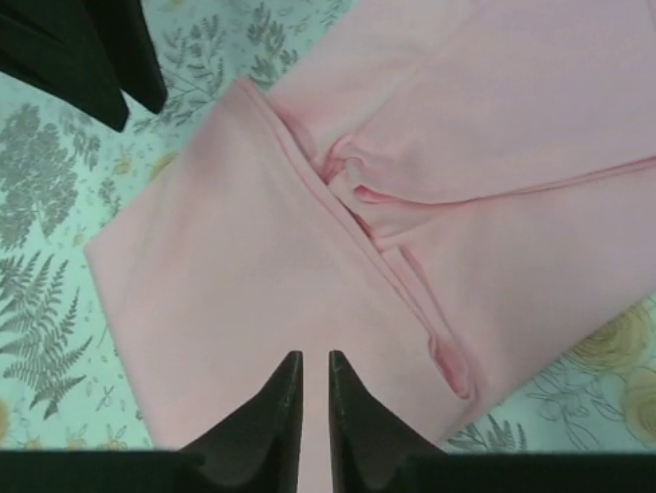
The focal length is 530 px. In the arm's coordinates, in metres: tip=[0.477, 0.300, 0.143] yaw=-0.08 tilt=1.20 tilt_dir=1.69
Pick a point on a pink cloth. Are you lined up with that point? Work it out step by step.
Pink cloth: at (505, 151)
Where the gripper would land, going straight down: (434, 397)
Offset right in the image ~ 0.046 m
Offset up in the image ~ 0.120 m
Image right, in the arm's axes = (cos(yaw), sin(yaw)) = (cos(-0.08), sin(-0.08)) = (0.997, -0.080)
Image up, in the arm's axes = (-sin(yaw), cos(yaw)) = (0.080, 0.997)
Move = offset right * image right + offset up * image up = 0.046 * (0.997, -0.080) + 0.120 * (0.080, 0.997) = (0.055, 0.116) m
New position = tip + move = (0.477, 0.300) + (0.055, 0.116) = (0.532, 0.416) m
Length of the move = sqrt(0.055**2 + 0.116**2) = 0.128 m
Lined up (within 0.02 m)? 0.128 >= 0.02, so no
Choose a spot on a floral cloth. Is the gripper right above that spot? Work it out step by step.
Floral cloth: at (7, 177)
Where the gripper would land, going straight down: (434, 397)
Offset right in the image ~ -0.375 m
Offset up in the image ~ 0.206 m
Image right, in the arm's axes = (cos(yaw), sin(yaw)) = (cos(-0.08), sin(-0.08)) = (0.997, -0.080)
Image up, in the arm's axes = (-sin(yaw), cos(yaw)) = (0.080, 0.997)
Move = offset right * image right + offset up * image up = -0.375 * (0.997, -0.080) + 0.206 * (0.080, 0.997) = (-0.357, 0.235) m
New position = tip + move = (0.477, 0.300) + (-0.357, 0.235) = (0.120, 0.535) m
Length of the move = sqrt((-0.357)**2 + 0.235**2) = 0.427 m
Lined up (within 0.02 m)? 0.427 >= 0.02, so no
